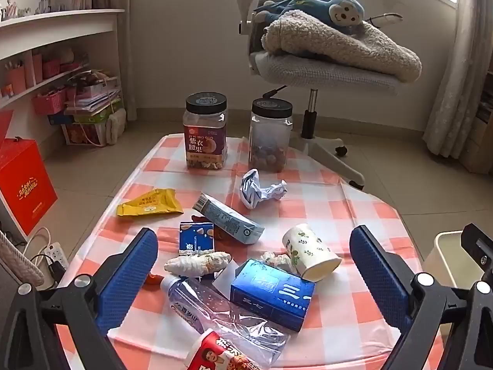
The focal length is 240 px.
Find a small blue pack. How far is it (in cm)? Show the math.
Pixel: (196, 237)
Edges: (178, 238), (213, 238)
Span in the image = 213 - 178 = 35 px
True span ≈ 5.6 cm
Depth = focal length * true span / span in the image = 240 * 5.6 / 35 = 38.4 cm
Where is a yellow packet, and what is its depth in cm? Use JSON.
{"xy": [149, 204], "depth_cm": 45.3}
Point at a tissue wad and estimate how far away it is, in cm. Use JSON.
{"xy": [199, 262], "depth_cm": 30.4}
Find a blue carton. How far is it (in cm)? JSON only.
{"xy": [272, 293], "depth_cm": 28.1}
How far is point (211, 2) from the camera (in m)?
1.108
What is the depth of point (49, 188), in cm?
73.3
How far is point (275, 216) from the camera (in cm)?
46.2
